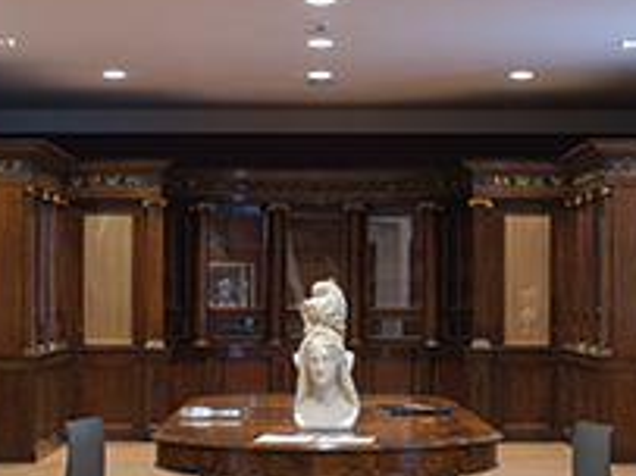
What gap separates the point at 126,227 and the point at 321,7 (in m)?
4.47

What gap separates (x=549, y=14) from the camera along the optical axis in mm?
9257

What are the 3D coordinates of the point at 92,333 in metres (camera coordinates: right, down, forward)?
(-2.00, 0.85, 12.99)

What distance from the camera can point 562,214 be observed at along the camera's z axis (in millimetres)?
12747

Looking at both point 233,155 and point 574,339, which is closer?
point 574,339

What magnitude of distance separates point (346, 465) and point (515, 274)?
7.97 metres

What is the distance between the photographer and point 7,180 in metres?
11.3

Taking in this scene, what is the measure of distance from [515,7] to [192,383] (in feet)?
19.9

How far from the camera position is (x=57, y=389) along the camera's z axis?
1224 cm

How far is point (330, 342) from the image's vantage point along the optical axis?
5.58 meters

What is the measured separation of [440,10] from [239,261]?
5.31 meters

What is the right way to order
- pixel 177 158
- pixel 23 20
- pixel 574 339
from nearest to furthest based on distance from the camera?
1. pixel 23 20
2. pixel 574 339
3. pixel 177 158

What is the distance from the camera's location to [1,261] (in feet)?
37.0

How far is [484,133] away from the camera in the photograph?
14.5 metres

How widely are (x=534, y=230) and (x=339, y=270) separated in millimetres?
2116

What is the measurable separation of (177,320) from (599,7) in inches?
245

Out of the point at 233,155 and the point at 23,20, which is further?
the point at 233,155

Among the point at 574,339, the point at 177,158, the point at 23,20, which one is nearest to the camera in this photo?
the point at 23,20

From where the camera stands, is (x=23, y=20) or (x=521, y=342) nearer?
(x=23, y=20)

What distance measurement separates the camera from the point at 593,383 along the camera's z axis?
11480mm

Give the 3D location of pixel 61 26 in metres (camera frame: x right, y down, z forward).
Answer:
(-1.71, -1.41, 9.79)

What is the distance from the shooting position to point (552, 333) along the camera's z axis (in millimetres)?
12705

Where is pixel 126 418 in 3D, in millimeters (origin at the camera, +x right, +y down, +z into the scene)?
(-1689, 1597, 12929)
